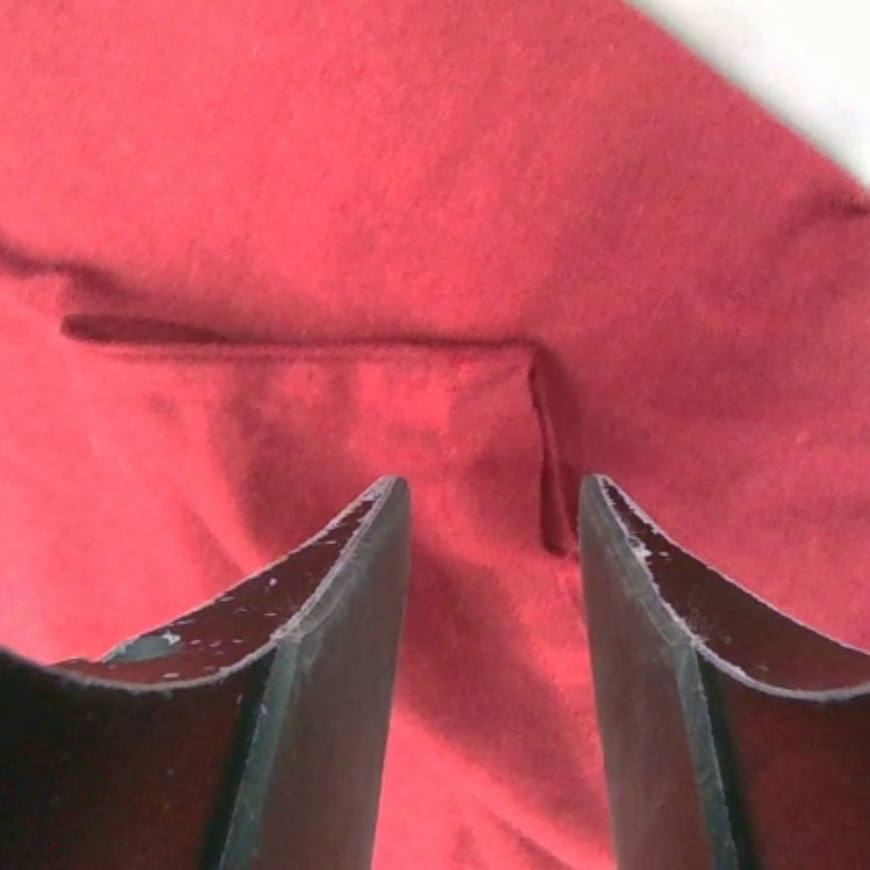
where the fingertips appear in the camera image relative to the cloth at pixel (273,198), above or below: below
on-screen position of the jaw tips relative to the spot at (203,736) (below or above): above
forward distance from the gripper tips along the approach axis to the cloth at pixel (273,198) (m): 0.05
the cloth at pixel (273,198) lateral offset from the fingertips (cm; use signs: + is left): +4
